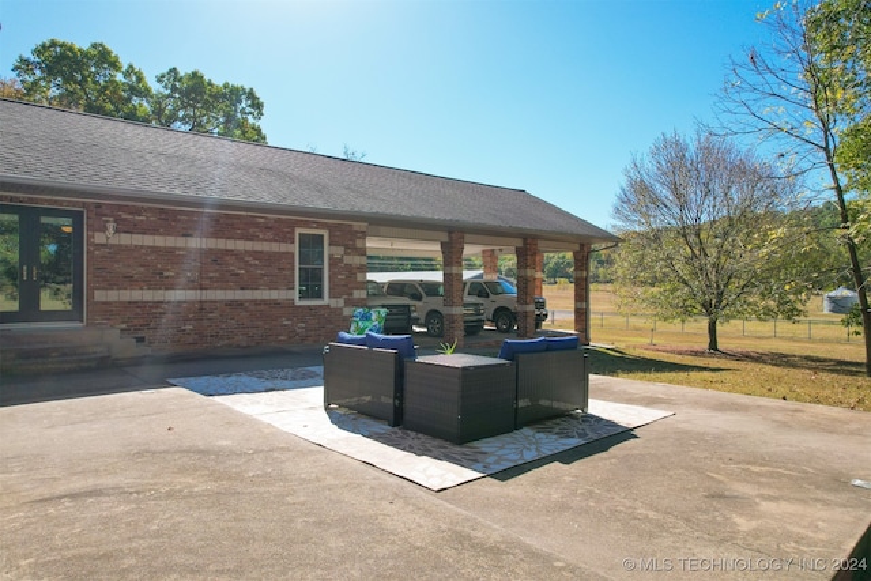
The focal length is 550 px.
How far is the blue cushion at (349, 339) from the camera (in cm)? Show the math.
Opposite edges: (336, 336), (366, 340)
Actual size ≈ 38.5 cm
Size in the image = √((366 - 336)² + (340 - 336)²) = 30 px
Distance from the camera = focal length · actual size / size in the image = 550 · 38.5 / 30 = 705.8 cm
